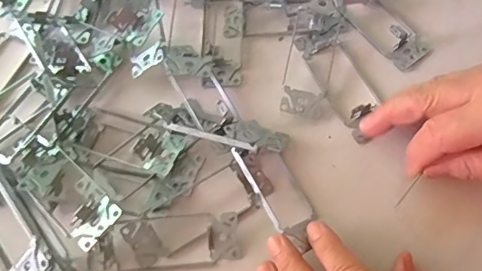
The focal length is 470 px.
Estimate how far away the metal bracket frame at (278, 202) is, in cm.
33.9
